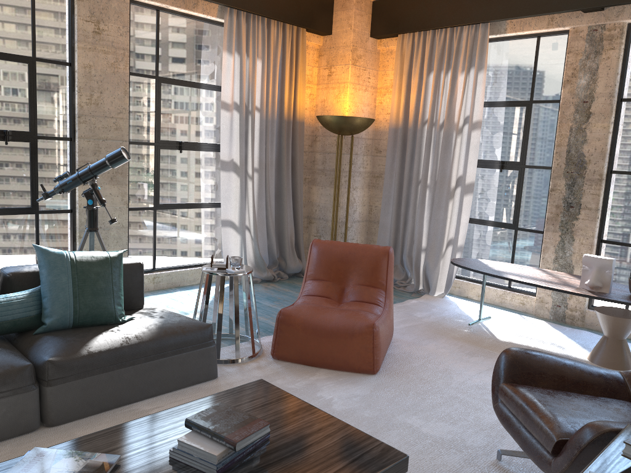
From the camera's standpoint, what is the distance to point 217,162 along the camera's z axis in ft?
19.1

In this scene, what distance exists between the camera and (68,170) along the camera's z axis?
4749 mm

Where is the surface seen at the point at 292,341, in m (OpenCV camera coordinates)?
(-0.16, 0.72, 3.74)

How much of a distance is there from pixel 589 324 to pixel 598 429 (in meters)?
3.42

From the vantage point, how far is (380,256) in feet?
13.7

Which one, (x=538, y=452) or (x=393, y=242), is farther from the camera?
(x=393, y=242)

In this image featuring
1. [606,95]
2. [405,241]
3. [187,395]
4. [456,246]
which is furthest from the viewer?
[405,241]

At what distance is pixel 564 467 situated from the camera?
202 centimetres

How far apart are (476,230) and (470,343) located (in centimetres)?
181

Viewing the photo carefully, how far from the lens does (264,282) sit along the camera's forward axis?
6.02 metres

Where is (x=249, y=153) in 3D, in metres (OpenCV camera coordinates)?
(-0.70, -0.87, 5.74)

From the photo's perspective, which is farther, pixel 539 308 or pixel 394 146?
pixel 394 146

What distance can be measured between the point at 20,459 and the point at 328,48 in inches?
216

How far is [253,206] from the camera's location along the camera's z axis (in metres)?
5.81

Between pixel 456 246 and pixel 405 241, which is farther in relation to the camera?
pixel 405 241

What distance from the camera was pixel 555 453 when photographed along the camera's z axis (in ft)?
6.95

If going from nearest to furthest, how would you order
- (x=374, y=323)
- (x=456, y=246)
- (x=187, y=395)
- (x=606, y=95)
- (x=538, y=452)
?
1. (x=538, y=452)
2. (x=187, y=395)
3. (x=374, y=323)
4. (x=606, y=95)
5. (x=456, y=246)

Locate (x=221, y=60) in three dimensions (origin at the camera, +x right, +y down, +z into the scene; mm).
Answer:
(-974, -1823, 5662)

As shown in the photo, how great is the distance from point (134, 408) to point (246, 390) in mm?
811

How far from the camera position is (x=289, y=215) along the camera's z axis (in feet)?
20.4

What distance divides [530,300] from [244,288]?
2989 millimetres

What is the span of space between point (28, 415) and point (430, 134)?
14.9ft

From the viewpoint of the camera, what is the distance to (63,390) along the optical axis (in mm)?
2762
